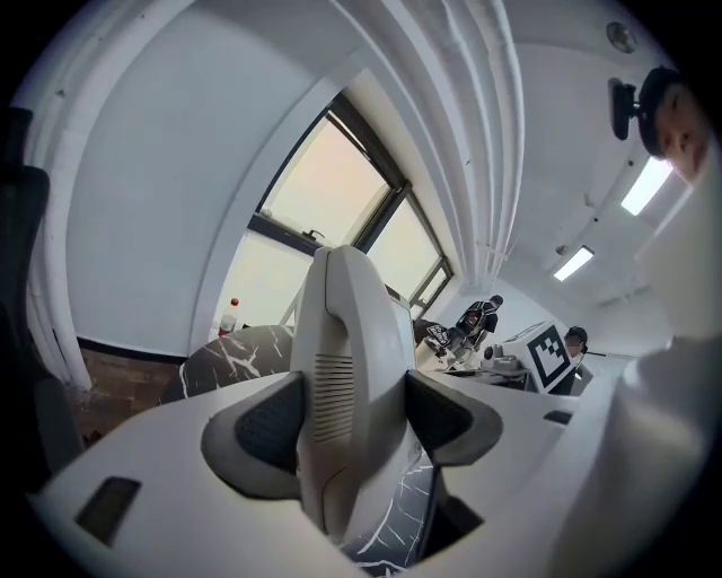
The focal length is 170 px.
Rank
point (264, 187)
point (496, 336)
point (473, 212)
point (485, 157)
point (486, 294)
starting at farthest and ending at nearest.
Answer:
point (486, 294), point (496, 336), point (473, 212), point (485, 157), point (264, 187)

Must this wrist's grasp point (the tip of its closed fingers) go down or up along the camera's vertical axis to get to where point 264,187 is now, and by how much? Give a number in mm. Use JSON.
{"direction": "up", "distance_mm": 450}

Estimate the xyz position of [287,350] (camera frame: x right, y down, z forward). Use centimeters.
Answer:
(-21.7, 18.5, 48.1)

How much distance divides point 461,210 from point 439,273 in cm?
154.3

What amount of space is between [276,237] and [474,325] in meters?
2.57

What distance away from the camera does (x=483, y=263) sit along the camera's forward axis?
2.37 m

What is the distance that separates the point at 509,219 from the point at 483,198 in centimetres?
29.8

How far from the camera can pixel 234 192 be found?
500 millimetres

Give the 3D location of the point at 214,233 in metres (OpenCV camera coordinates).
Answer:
(-0.559, -0.222, 0.532)

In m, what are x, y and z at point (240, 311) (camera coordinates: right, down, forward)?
(-0.873, 0.158, 1.118)

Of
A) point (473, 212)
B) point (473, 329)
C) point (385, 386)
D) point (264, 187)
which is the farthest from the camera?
point (473, 329)

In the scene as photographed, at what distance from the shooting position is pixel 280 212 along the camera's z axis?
95.4 cm

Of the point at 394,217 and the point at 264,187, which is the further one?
the point at 394,217

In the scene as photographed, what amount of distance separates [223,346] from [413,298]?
2.71m

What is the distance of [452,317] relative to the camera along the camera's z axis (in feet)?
13.07

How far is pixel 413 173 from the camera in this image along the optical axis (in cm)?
113.5

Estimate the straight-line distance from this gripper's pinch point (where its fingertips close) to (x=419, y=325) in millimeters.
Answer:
1302

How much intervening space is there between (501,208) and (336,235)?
1.38 meters

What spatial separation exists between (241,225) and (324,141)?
73.6 centimetres

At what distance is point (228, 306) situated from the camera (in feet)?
1.92

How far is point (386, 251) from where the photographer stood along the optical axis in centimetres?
171.4

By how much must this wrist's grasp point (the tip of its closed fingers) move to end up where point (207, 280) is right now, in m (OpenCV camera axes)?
(-0.659, -0.094, 0.483)

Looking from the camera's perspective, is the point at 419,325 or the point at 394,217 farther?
the point at 394,217

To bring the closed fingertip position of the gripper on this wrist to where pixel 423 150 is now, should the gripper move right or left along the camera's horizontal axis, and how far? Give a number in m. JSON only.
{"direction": "right", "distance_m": 0.410}

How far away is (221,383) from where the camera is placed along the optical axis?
267mm

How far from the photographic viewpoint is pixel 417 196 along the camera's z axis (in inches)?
57.30

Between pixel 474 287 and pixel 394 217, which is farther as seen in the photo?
pixel 474 287
